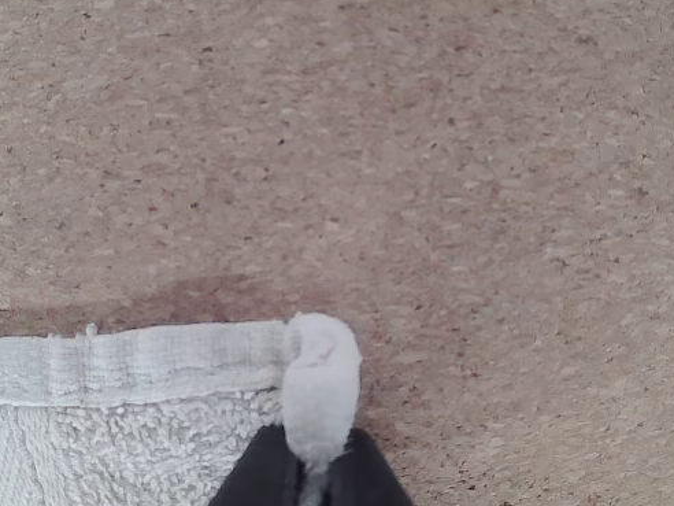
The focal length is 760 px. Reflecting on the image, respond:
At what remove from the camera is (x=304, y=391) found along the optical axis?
0.10 meters

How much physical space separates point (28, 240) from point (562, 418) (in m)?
0.08

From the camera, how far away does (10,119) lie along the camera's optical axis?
0.10 m

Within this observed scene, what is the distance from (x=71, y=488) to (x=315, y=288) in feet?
0.16

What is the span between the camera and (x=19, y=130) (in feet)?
0.33

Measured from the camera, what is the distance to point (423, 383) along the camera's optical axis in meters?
0.10

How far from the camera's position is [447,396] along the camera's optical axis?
10.2 centimetres

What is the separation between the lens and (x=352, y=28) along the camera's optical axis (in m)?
0.10

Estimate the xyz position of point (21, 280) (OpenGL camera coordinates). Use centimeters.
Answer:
(-4.6, -0.4, -10.2)

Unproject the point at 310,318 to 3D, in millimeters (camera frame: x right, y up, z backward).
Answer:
(-4, -9, -100)

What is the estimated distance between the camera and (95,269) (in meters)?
0.10

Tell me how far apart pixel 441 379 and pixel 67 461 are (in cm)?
5.6

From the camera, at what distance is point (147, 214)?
0.10m

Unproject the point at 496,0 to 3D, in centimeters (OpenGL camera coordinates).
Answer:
(2.2, 3.4, -9.5)

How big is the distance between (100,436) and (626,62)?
92 millimetres

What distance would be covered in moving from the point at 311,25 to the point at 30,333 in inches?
2.36

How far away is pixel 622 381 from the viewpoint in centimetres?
10.1
